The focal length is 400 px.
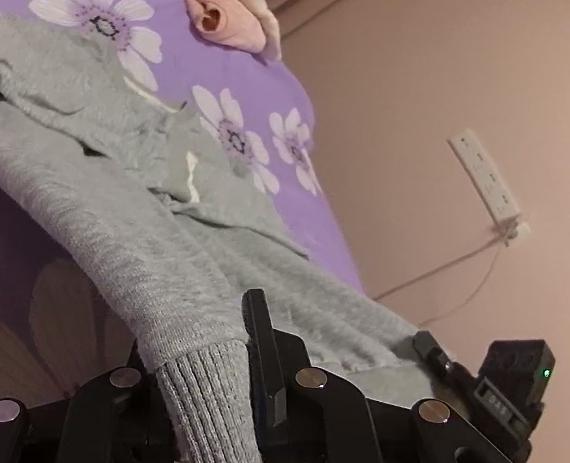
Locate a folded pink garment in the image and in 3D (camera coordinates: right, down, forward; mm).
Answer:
(225, 12), at (-97, -395, 645)

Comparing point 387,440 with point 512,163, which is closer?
point 387,440

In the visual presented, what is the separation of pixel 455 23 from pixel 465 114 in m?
0.41

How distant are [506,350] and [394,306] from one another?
87.5cm

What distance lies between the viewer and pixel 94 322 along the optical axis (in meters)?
0.25

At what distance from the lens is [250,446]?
2.80 inches

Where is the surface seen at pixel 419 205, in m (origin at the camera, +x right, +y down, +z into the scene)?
(0.443, -0.077, 1.268)

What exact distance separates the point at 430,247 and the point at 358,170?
0.38m

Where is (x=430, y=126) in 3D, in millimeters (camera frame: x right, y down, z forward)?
(517, -350, 1307)

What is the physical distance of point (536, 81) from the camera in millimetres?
1147

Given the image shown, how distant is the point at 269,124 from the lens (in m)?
0.89

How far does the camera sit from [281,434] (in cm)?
7.3

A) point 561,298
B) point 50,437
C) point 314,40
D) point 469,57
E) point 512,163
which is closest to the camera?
point 50,437

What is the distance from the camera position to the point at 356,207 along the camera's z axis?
4.509 ft

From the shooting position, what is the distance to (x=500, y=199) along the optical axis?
1.14m

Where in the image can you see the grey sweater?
[121,169]

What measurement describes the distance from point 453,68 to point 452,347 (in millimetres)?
957

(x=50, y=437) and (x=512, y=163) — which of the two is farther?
(x=512, y=163)

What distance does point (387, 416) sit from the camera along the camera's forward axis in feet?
0.26
